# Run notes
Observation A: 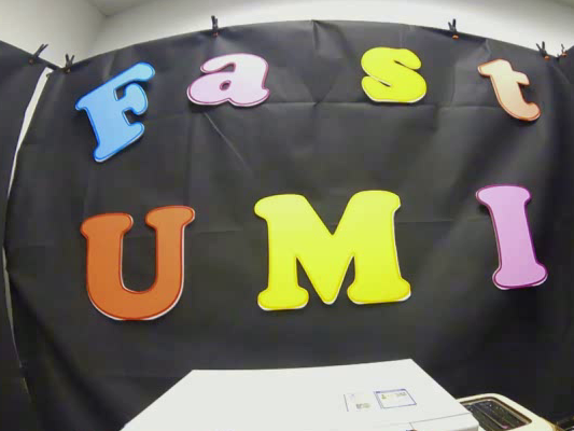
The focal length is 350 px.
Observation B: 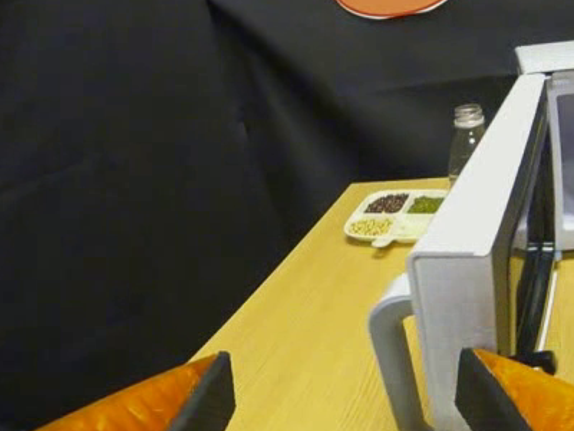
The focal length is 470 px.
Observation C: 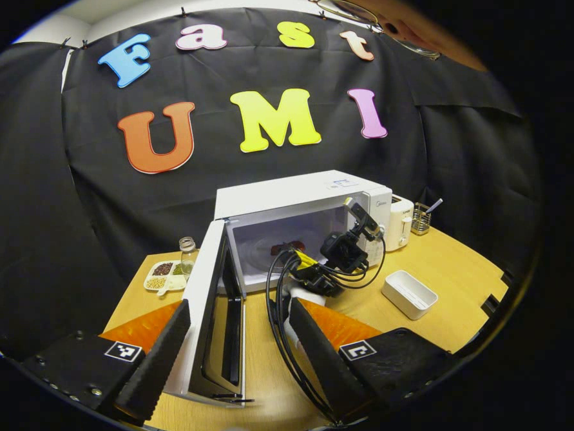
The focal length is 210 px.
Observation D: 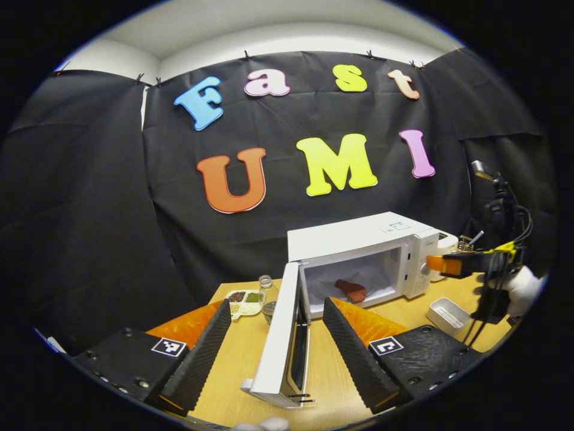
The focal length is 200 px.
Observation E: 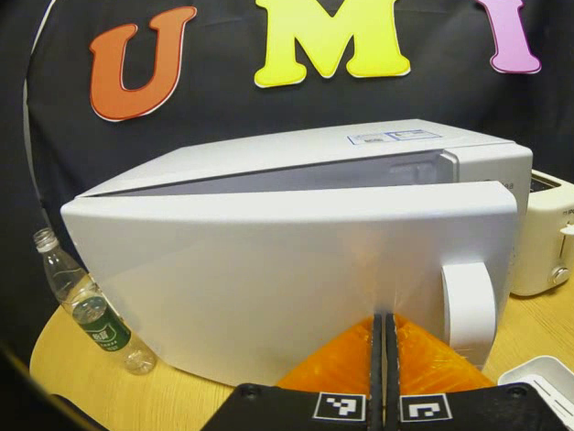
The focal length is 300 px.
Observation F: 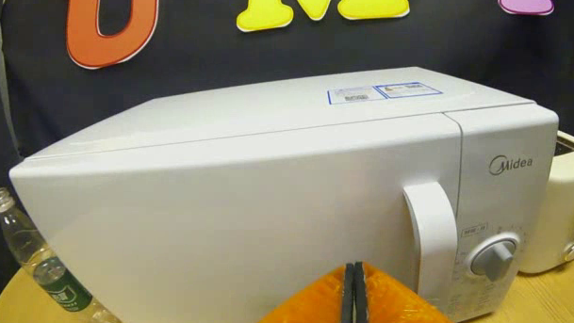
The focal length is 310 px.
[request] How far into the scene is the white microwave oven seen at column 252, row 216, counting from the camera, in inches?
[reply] 5.8 inches.
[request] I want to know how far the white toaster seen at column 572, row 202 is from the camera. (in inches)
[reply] 7.1 inches.
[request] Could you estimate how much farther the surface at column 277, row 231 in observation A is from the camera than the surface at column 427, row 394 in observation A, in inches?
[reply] 18.0 inches.
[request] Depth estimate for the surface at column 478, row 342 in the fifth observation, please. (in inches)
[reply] 4.0 inches.
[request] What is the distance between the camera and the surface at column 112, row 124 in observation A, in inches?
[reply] 33.6 inches.
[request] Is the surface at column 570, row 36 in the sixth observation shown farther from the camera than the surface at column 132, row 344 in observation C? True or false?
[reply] True.
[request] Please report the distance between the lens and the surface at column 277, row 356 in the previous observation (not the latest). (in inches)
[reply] 7.1 inches.
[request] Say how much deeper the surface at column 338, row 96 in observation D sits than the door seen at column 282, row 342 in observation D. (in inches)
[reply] 23.2 inches.
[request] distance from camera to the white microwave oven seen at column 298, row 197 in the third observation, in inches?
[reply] 16.7 inches.
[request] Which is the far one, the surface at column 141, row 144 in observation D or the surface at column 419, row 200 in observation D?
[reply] The surface at column 419, row 200 in observation D.
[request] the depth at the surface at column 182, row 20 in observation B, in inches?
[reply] 31.2 inches.
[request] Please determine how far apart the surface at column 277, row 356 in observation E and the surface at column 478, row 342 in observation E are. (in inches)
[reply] 5.0 inches.
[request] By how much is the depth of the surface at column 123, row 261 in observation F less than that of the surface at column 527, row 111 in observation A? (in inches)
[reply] 24.7 inches.
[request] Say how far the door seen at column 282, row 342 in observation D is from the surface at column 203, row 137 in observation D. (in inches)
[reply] 34.6 inches.
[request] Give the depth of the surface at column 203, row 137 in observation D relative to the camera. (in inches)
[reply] 29.0 inches.
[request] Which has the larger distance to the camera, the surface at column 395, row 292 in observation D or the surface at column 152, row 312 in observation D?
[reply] The surface at column 152, row 312 in observation D.
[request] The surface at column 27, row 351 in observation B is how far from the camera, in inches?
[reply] 28.6 inches.
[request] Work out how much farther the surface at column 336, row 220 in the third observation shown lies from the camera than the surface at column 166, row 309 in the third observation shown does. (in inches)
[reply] 15.6 inches.
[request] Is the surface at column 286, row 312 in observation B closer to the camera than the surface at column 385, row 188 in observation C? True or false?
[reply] False.
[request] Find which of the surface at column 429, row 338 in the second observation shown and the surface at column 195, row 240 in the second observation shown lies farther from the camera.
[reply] The surface at column 195, row 240 in the second observation shown.
